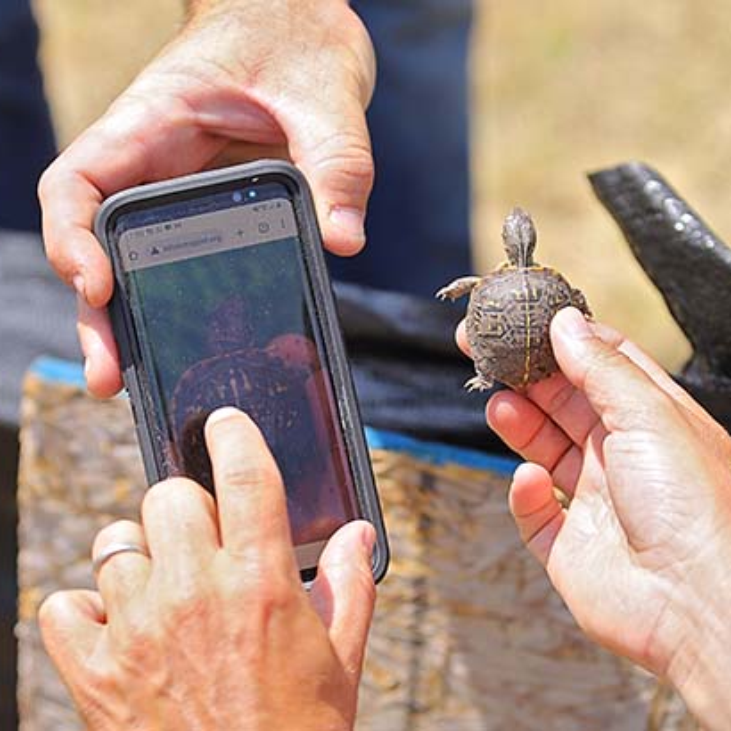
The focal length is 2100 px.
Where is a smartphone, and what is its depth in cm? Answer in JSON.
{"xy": [241, 339], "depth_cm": 76.5}
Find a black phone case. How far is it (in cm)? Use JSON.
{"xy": [321, 314], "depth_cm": 76.9}
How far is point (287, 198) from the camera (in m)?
0.76
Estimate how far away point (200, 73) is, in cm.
85.2
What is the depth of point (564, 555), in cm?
74.5
